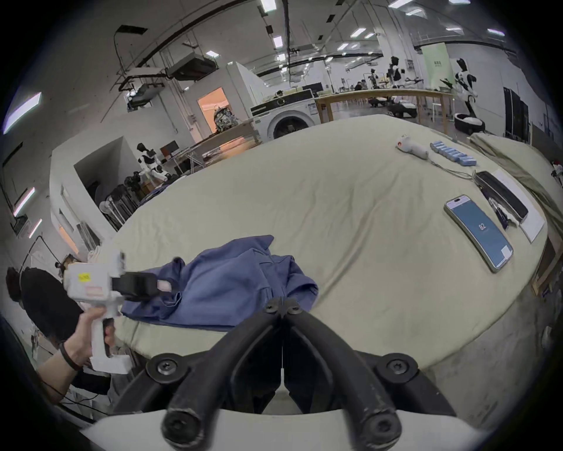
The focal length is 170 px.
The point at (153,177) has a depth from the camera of 413 centimeters.
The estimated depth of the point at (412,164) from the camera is 32 centimeters.
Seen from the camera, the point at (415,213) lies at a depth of 22 centimeters.
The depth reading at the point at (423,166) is 30 centimeters.
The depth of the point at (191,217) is 51 centimeters.
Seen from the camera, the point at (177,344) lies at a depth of 19 centimeters.
